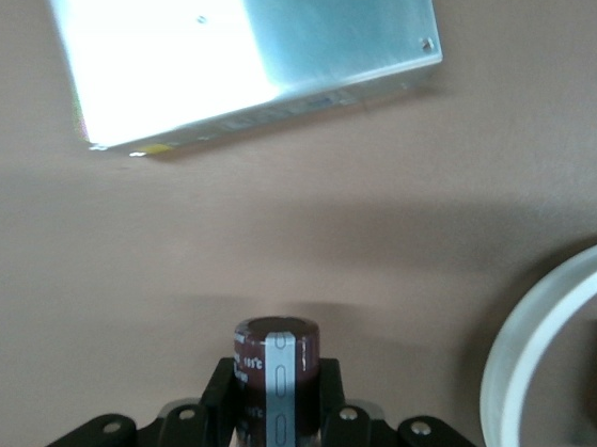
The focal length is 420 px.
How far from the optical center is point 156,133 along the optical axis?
153mm

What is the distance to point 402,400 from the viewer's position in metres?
0.195

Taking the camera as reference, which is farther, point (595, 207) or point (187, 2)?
point (595, 207)

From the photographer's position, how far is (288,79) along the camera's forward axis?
14.8cm

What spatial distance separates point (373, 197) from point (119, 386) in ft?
0.510

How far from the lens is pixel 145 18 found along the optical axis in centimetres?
14.8

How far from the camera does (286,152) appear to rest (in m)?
0.188

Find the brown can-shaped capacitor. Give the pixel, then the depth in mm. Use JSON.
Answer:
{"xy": [276, 389], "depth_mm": 132}

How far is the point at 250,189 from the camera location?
19.0 cm

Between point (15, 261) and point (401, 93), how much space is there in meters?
0.198

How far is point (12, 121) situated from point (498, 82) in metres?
0.220

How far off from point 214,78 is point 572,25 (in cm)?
15.2

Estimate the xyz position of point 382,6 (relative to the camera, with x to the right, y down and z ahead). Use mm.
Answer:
(29, -74, 144)

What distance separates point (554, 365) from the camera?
18.9 centimetres

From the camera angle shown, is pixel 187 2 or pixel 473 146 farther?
pixel 473 146

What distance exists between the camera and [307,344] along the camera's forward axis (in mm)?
136

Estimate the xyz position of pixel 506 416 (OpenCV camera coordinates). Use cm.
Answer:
(8.8, 8.1, 16.8)
